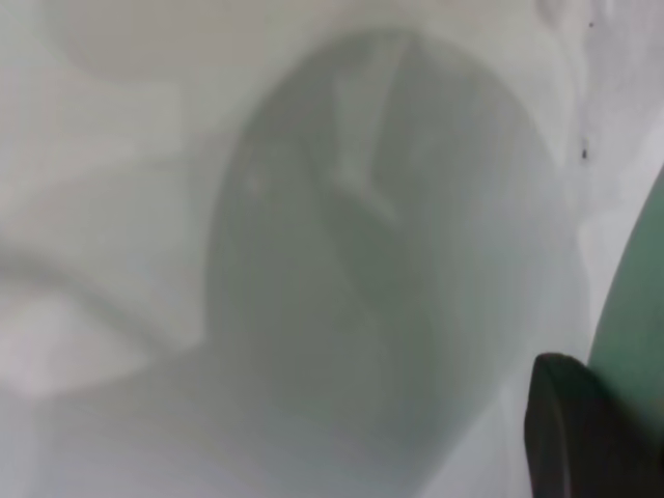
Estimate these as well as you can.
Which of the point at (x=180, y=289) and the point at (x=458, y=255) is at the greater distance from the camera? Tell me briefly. Farther: the point at (x=458, y=255)
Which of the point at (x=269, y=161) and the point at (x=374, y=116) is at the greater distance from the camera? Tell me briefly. Farther: the point at (x=374, y=116)
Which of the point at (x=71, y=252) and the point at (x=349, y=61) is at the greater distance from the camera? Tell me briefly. Farther: the point at (x=349, y=61)
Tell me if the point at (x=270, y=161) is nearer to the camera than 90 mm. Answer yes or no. no
